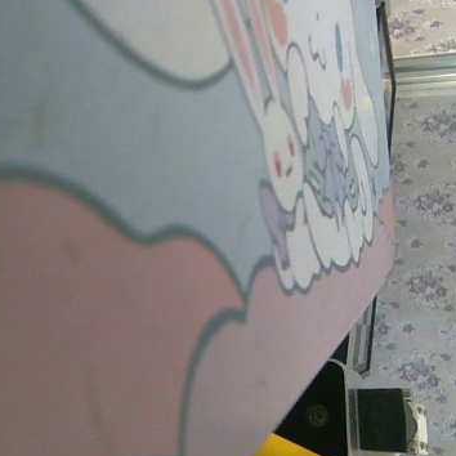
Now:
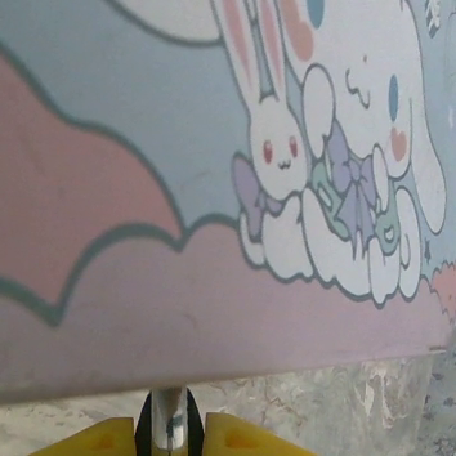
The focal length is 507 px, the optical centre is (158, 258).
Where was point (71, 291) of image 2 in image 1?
moved
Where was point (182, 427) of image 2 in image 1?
moved
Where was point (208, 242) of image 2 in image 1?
moved
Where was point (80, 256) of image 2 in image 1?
moved
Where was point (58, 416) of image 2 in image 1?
out of view
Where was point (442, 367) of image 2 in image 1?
hidden
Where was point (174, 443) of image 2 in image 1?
moved
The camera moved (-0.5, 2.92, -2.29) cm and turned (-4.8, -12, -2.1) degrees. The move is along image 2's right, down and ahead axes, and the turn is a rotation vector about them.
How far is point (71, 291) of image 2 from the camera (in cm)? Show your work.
Match in image 1: it moved, so can't triangulate
Estimated depth ≈ 4.8 cm
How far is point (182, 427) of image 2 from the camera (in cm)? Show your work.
Match in image 1: it moved, so can't triangulate
Estimated depth ≈ 7.0 cm
